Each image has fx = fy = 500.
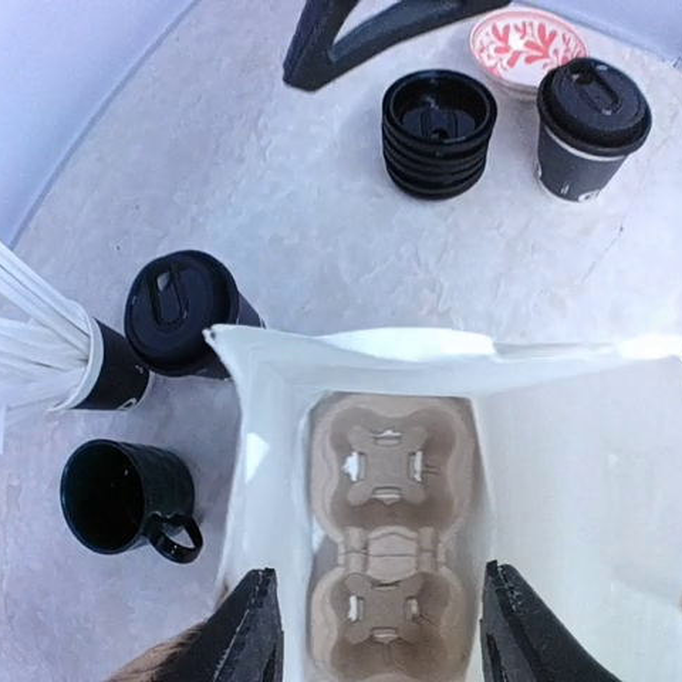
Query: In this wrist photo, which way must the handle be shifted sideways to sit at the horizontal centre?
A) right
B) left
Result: A
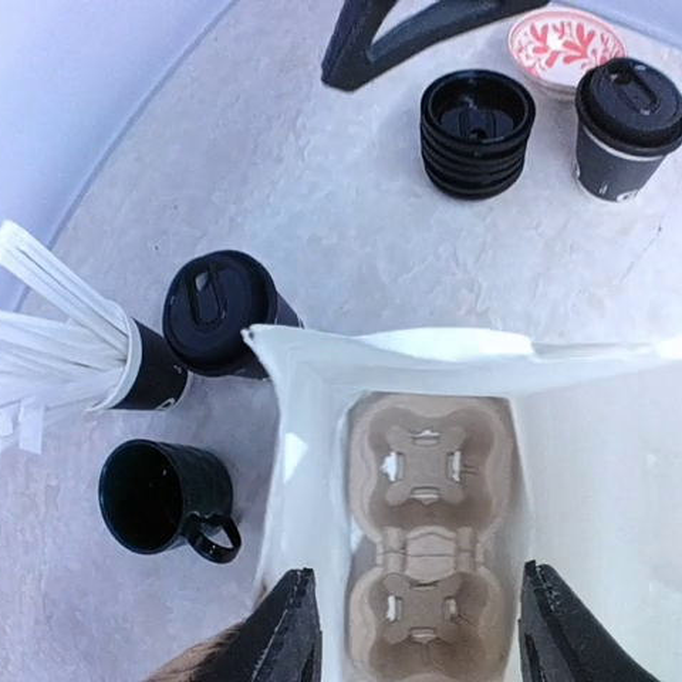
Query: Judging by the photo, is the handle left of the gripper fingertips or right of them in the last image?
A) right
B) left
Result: B
